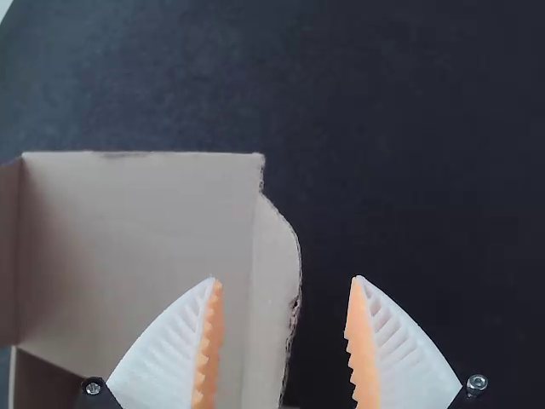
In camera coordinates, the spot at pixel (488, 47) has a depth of 30.8 cm.
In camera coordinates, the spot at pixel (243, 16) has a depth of 38.3 cm.
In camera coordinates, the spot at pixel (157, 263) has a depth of 21.7 cm.
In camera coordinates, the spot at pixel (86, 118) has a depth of 40.3 cm.
